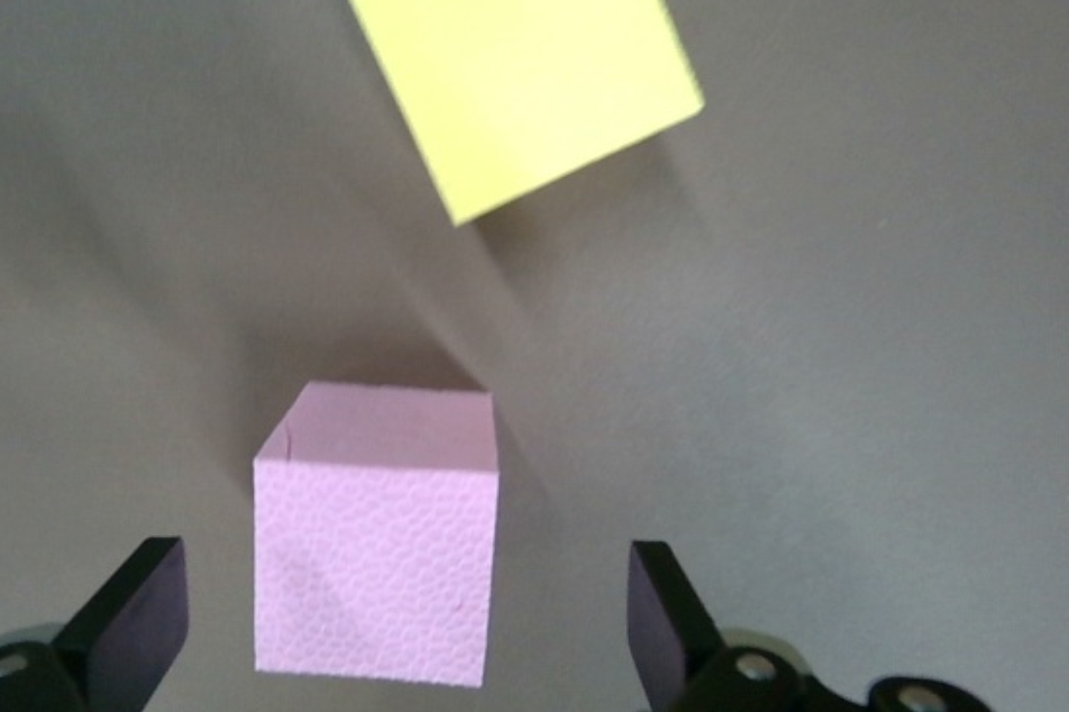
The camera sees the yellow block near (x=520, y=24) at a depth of 16.1 cm.
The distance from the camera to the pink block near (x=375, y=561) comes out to 18.7 cm.
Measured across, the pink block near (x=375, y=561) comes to 5.9 cm.
